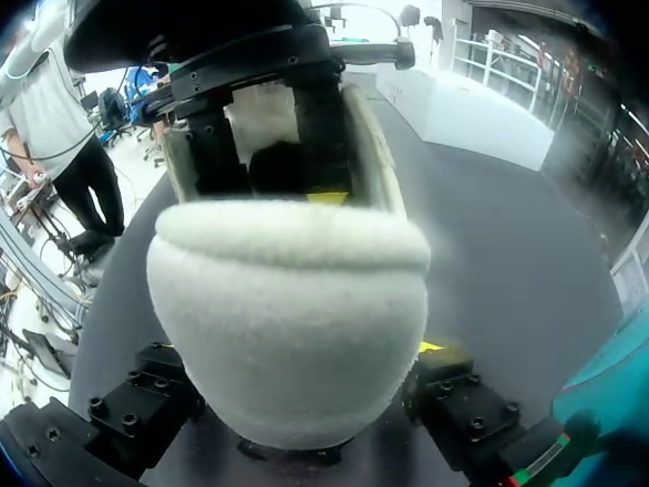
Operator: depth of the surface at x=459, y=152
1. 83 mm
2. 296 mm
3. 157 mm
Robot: 2. 296 mm
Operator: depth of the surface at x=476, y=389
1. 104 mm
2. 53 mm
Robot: 2. 53 mm
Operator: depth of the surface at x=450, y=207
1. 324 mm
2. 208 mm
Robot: 2. 208 mm
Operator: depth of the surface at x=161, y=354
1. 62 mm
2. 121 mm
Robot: 1. 62 mm
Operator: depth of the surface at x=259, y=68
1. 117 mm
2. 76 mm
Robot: 2. 76 mm
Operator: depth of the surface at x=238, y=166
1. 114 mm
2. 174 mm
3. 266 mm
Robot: 1. 114 mm
